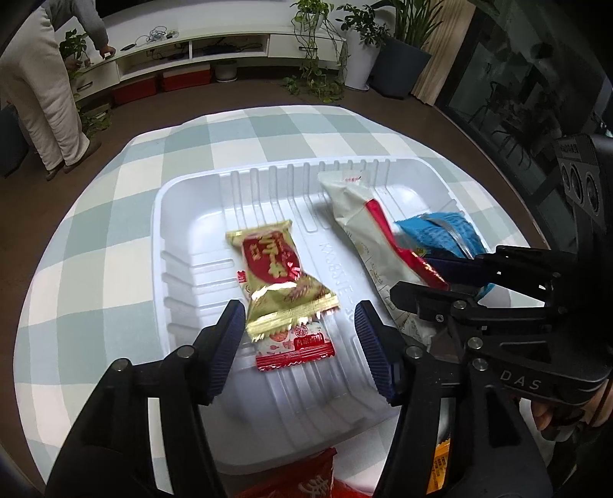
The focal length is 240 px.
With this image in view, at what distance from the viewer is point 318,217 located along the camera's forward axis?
20.9cm

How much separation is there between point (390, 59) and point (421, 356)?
208.3cm

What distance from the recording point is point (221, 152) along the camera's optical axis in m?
0.239

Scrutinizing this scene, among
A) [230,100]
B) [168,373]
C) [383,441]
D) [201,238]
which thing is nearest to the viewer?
[168,373]

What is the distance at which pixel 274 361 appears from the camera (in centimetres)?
13.2

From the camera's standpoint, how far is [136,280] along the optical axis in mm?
149

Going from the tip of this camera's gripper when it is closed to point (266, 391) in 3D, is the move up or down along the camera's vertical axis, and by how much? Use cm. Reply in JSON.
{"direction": "down", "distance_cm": 5.8}

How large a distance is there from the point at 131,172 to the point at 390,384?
0.925ft

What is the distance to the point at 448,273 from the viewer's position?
0.139 meters

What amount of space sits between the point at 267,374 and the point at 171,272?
0.090 metres

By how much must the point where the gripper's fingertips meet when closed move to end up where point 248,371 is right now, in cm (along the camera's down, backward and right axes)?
(4.5, -0.4, -3.3)

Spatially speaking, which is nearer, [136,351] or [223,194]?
[136,351]

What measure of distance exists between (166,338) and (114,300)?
7.5 cm

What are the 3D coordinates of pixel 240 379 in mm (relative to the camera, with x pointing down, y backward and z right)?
(85, -131, -38)

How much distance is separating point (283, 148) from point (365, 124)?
16.0 centimetres

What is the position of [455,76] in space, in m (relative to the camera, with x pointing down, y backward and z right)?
(-1.729, -1.559, 1.591)

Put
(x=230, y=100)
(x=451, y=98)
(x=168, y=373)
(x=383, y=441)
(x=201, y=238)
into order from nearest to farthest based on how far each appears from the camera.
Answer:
(x=168, y=373) < (x=383, y=441) < (x=201, y=238) < (x=230, y=100) < (x=451, y=98)

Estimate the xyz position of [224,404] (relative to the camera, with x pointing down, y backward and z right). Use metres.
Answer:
(0.100, -0.120, -0.047)

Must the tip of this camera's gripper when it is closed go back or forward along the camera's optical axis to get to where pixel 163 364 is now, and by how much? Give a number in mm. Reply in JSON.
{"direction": "back", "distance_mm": 66}

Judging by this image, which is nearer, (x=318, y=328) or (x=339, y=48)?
(x=318, y=328)

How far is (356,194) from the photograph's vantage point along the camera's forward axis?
176mm

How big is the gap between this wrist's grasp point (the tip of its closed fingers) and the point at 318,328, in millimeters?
27

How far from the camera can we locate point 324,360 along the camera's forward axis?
0.476 ft

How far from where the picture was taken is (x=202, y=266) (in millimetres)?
169

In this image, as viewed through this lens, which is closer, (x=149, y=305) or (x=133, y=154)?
(x=149, y=305)

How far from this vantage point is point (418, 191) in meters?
0.257

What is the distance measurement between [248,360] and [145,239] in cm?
12.6
